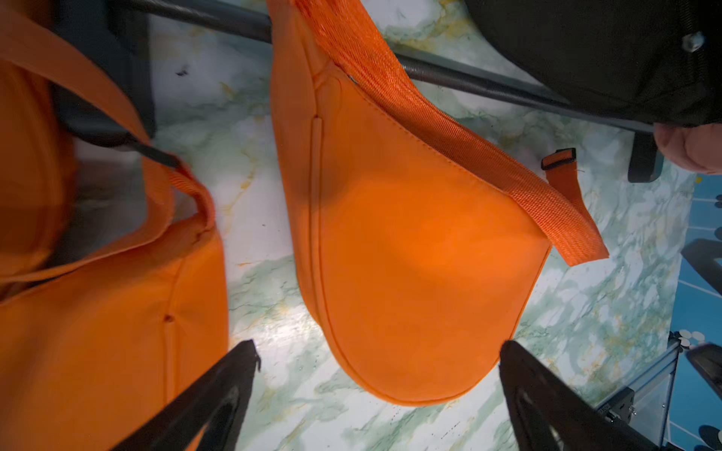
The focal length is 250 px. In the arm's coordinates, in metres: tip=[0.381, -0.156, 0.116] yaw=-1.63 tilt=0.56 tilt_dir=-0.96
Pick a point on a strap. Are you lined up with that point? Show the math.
Strap: pixel (349, 38)
Going straight down, the gripper lands at: (328, 291)
Error right in the picture ≈ 0.018 m
Error up in the picture ≈ 0.136 m
Picture right, in the arm's axes = (cos(yaw), sin(yaw)) = (cos(-1.63), sin(-1.63)) = (-0.059, -0.998)
Picture up, in the arm's axes = (-sin(yaw), cos(yaw)) = (0.998, -0.059)
Move = error right × picture right + error up × picture up = 0.018 × (-0.059, -0.998) + 0.136 × (0.998, -0.059) = (0.135, -0.026) m
New position = tip + move = (0.381, -0.156) + (0.135, -0.026) = (0.516, -0.182) m
Length of the move = √(0.135² + (-0.026)²) = 0.137 m
Lined up (within 0.02 m)? 0.137 ≥ 0.02, so no
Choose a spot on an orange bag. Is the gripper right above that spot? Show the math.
Orange bag: pixel (427, 226)
Going straight down, the gripper lands at: (328, 291)
Error right in the picture ≈ 0.066 m
Error up in the picture ≈ 0.032 m
Picture right, in the arm's axes = (cos(yaw), sin(yaw)) = (cos(-1.63), sin(-1.63)) = (-0.059, -0.998)
Picture up, in the arm's axes = (-sin(yaw), cos(yaw)) = (0.998, -0.059)
Move = error right × picture right + error up × picture up = 0.066 × (-0.059, -0.998) + 0.032 × (0.998, -0.059) = (0.028, -0.068) m
New position = tip + move = (0.381, -0.156) + (0.028, -0.068) = (0.409, -0.224) m
Length of the move = √(0.028² + (-0.068)²) = 0.074 m
Lined up (within 0.02 m)? 0.074 ≥ 0.02, so no
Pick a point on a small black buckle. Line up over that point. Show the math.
Small black buckle: pixel (568, 160)
Going straight down, the gripper lands at: (328, 291)
Error right in the picture ≈ 0.261 m
Error up in the picture ≈ 0.077 m
Picture right, in the arm's axes = (cos(yaw), sin(yaw)) = (cos(-1.63), sin(-1.63)) = (-0.059, -0.998)
Picture up, in the arm's axes = (-sin(yaw), cos(yaw)) = (0.998, -0.059)
Move = error right × picture right + error up × picture up = 0.261 × (-0.059, -0.998) + 0.077 × (0.998, -0.059) = (0.061, -0.265) m
New position = tip + move = (0.381, -0.156) + (0.061, -0.265) = (0.442, -0.421) m
Length of the move = √(0.061² + (-0.265)²) = 0.272 m
Lined up already (within 0.02 m)? 0.272 ≥ 0.02, so no
